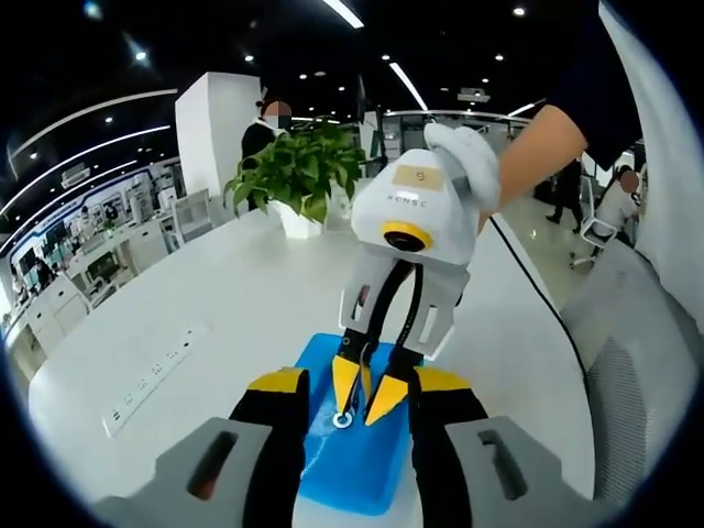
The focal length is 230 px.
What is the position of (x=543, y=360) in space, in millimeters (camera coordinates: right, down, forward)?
(245, 124, 211)

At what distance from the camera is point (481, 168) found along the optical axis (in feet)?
0.312

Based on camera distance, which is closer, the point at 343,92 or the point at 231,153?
the point at 231,153

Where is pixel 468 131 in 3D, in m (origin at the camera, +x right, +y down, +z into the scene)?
(0.059, -0.070, 0.097)

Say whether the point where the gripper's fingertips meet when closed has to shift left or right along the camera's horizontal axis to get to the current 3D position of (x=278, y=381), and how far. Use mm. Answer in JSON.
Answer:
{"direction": "left", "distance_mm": 36}

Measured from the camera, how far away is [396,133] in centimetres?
550.6

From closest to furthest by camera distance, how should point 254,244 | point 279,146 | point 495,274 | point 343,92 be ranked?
point 495,274, point 279,146, point 254,244, point 343,92

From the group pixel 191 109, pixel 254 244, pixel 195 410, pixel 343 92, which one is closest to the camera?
pixel 195 410

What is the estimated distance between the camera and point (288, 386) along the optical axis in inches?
3.21

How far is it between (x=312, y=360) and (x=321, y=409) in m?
0.056

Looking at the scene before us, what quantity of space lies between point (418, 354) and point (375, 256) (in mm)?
75

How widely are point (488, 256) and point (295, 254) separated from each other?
18.33 inches

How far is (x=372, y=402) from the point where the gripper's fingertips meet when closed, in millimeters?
45

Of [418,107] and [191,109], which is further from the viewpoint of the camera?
[418,107]

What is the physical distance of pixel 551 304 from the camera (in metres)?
0.295

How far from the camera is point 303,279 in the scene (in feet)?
1.507

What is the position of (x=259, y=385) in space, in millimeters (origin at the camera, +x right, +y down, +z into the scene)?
(-39, 49, 79)

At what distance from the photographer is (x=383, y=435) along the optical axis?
17.8 cm

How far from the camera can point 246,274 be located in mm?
503

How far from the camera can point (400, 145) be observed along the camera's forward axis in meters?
5.641

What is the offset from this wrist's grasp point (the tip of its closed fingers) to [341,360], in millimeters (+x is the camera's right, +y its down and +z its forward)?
(-14, 9, 40)

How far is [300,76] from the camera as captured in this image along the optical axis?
299.8 centimetres

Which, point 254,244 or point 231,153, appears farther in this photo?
point 231,153

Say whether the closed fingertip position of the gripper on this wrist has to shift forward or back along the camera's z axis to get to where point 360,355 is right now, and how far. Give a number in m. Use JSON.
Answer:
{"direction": "forward", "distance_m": 0.037}

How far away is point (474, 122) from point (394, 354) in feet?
21.337

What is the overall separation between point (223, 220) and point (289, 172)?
2.538m

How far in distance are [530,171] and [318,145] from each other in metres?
0.512
